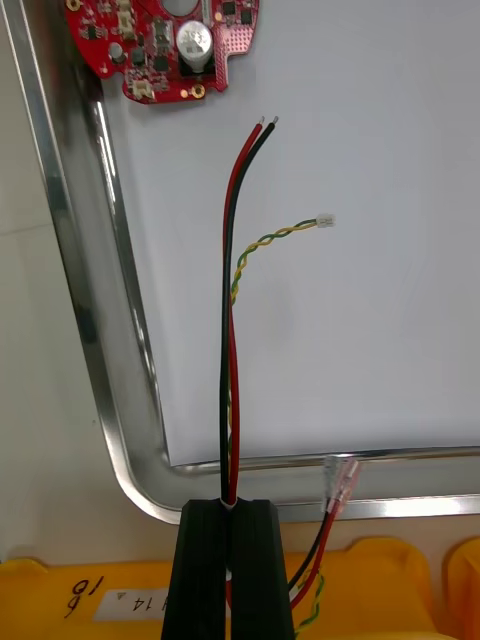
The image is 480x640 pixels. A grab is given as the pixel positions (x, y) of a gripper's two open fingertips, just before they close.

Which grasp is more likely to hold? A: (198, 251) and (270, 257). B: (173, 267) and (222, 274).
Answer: A

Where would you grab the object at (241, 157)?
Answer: [[204, 218], [261, 215]]

